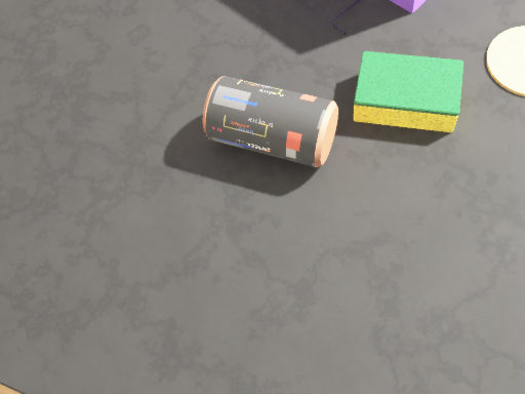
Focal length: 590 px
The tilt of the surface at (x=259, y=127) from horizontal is 46°.
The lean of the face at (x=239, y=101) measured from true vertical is 79°.
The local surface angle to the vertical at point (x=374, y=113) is 1°.
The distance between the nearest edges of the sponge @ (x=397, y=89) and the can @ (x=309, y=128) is 1.9 cm.
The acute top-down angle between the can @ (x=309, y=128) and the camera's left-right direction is 20°.
